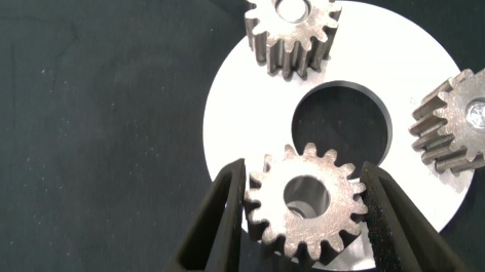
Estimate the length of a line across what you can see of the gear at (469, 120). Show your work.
True span ≈ 4.0 cm
Opposite edges: (458, 75), (481, 166)
Span in pixels = sqrt((481 - 458)^2 + (166 - 75)^2) = 94 px
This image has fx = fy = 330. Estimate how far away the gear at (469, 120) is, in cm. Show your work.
Depth = focal length * true span / span in pixels = 330 * 4.0 / 94 = 14.0 cm
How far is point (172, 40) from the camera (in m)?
0.179
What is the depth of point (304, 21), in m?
0.148
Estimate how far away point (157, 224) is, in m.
0.168
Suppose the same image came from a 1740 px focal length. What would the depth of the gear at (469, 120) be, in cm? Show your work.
Depth = focal length * true span / span in pixels = 1740 * 4.0 / 94 = 74.0 cm
